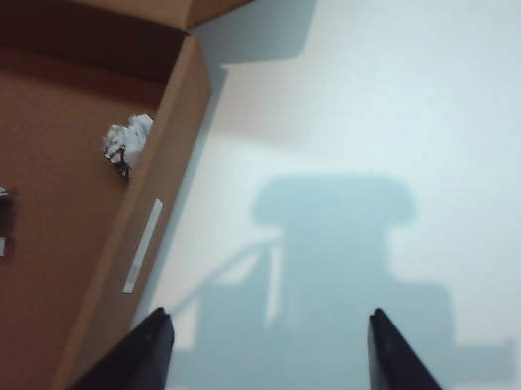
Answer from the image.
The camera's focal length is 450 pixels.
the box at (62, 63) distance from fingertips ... 0.24 meters
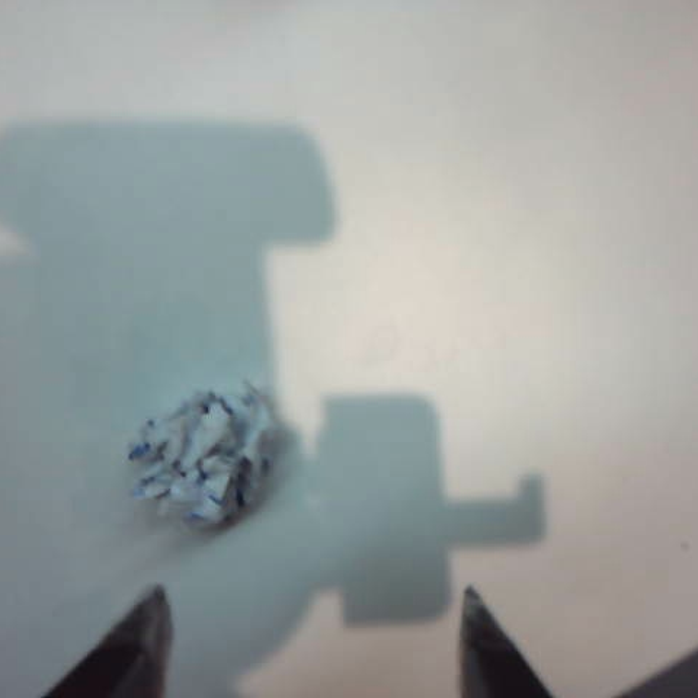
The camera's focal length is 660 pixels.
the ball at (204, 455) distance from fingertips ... 0.07 meters
